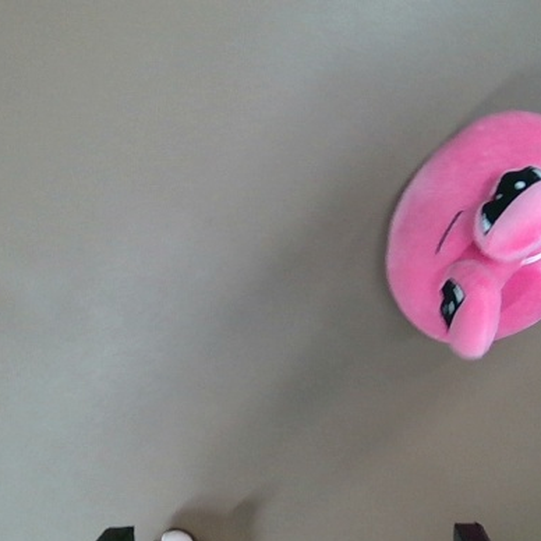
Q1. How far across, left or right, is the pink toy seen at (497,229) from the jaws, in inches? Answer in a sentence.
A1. To be in line with the pink toy seen at (497,229), the fingertips should slide 4.4 inches to the right.

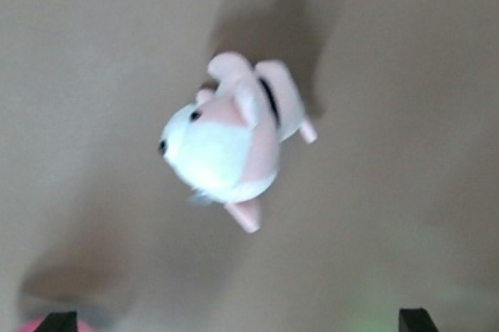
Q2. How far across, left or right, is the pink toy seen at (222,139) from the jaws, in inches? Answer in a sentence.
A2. To be in line with the pink toy seen at (222,139), the fingertips should slide 1.3 inches to the left.

